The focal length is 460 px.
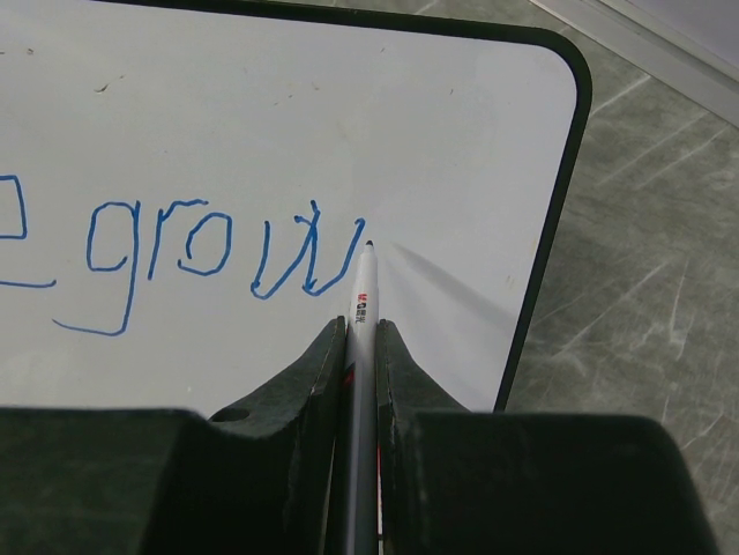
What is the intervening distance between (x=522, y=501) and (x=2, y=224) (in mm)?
285

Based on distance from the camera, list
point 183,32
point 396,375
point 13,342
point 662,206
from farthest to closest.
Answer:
point 662,206 > point 13,342 > point 183,32 > point 396,375

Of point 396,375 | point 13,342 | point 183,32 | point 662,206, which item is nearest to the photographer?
point 396,375

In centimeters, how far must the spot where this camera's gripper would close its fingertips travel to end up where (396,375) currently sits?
5.2

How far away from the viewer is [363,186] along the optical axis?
0.197 metres

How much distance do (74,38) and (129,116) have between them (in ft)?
0.116

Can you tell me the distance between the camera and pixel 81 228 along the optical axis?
0.734 ft

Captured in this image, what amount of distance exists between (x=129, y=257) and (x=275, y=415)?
0.626ft

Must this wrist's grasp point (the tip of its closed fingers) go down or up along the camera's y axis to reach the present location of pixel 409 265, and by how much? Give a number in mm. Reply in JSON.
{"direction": "up", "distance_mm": 23}

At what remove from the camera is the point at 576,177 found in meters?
0.310

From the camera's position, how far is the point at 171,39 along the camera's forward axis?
7.19 inches

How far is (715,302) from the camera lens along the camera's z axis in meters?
0.289

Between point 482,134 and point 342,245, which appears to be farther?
point 342,245

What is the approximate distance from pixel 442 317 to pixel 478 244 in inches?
1.58

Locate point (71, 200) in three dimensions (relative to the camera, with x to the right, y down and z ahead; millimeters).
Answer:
(-150, -36, 218)

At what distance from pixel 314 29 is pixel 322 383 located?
0.470ft

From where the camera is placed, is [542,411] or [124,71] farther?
[542,411]

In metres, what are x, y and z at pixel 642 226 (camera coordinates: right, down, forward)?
(0.177, -0.033, 0.301)

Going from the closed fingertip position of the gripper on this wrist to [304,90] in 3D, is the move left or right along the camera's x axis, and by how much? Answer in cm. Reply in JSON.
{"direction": "left", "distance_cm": 2.5}

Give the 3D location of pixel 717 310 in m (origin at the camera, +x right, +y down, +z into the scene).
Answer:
(0.218, 0.023, 0.288)

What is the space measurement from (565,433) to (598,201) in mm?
310

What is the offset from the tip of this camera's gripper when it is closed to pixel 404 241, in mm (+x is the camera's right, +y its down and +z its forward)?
(17, -34, 55)

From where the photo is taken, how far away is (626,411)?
0.952ft

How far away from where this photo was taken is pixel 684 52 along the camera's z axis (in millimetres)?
310

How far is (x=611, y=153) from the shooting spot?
1.012 ft

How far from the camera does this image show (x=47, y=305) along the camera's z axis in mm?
246
